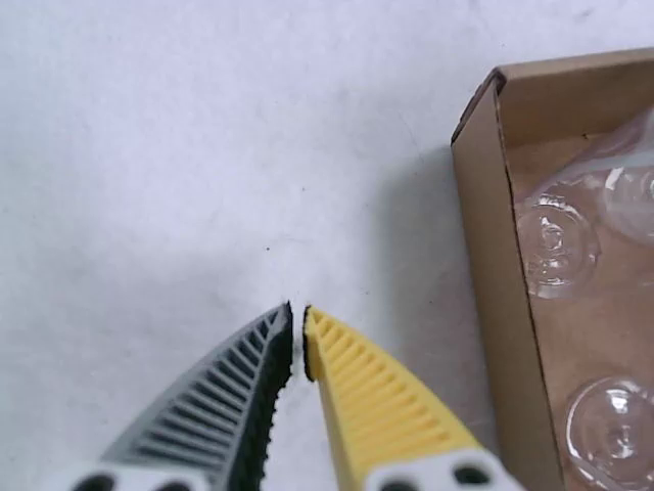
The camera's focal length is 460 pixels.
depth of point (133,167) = 7in
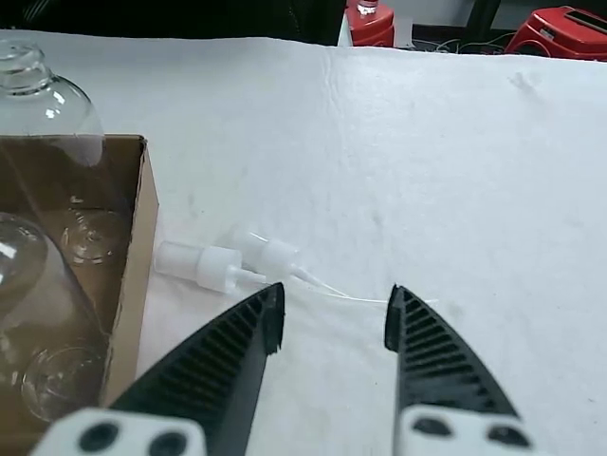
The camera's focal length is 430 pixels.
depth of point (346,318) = 10in
